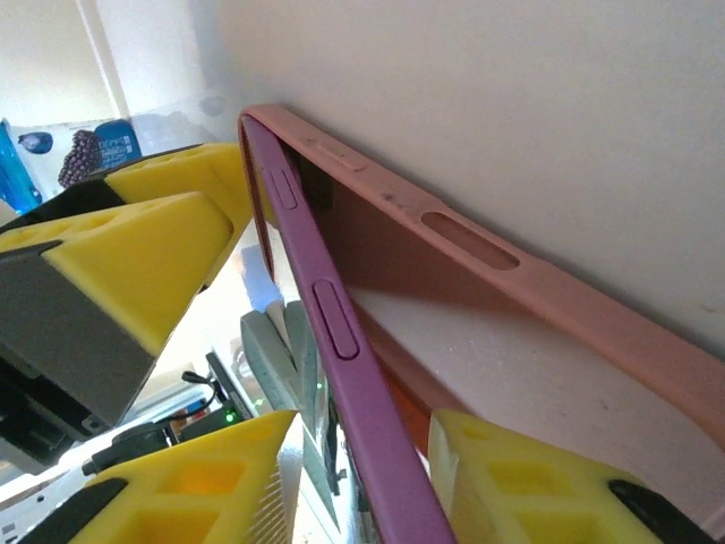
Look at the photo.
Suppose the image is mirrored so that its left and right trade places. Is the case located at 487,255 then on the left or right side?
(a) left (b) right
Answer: a
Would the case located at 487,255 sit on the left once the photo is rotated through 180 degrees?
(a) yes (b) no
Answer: a
